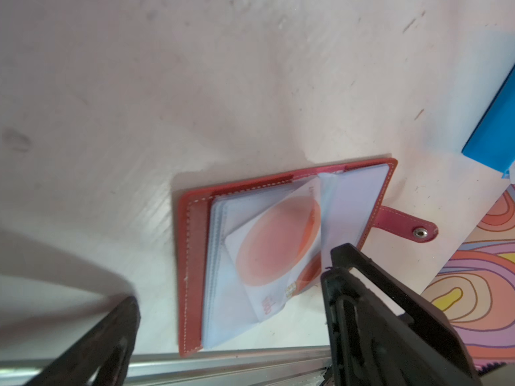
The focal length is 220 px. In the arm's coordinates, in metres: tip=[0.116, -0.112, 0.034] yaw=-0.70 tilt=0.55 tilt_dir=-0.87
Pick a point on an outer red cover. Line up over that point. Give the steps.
Outer red cover: pixel (399, 223)
Spot straight below the gripper: (224, 274)
Offset right in the picture: about 0.155 m
Offset up in the picture: about -0.030 m (measured parallel to the ground, though from here the point appears above the landing spot)
Picture right, in the arm's axes = (cos(yaw), sin(yaw)) = (cos(-0.70), sin(-0.70)) = (0.765, -0.644)
Picture up, in the arm's axes = (-sin(yaw), cos(yaw)) = (0.644, 0.765)
Move = offset right * picture right + offset up * picture up = 0.155 * (0.765, -0.644) + (-0.030) * (0.644, 0.765) = (0.099, -0.123) m
Goal = tip + move = (0.116, -0.112) + (0.099, -0.123) = (0.215, -0.235) m
Length of the move = sqrt(0.099^2 + (-0.123)^2) = 0.158 m
Lined up already (within 0.02 m)? 0.158 >= 0.02, so no
